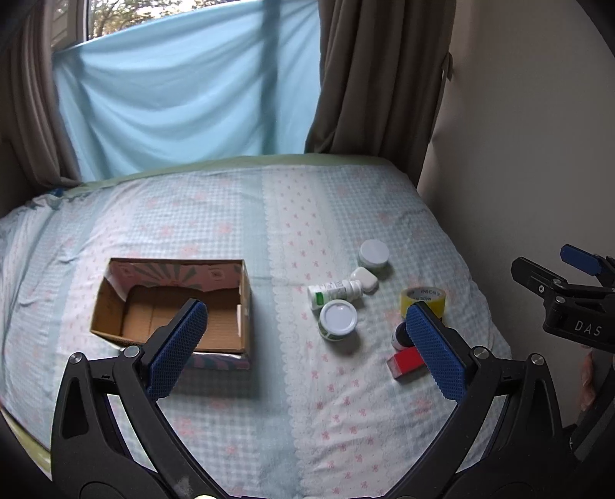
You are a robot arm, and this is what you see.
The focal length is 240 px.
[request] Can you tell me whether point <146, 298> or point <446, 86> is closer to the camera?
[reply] point <146, 298>
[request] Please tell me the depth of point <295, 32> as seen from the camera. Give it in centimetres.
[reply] 66.0 centimetres
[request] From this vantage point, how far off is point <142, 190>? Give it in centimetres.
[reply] 66.3 centimetres
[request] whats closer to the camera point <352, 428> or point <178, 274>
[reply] point <352, 428>
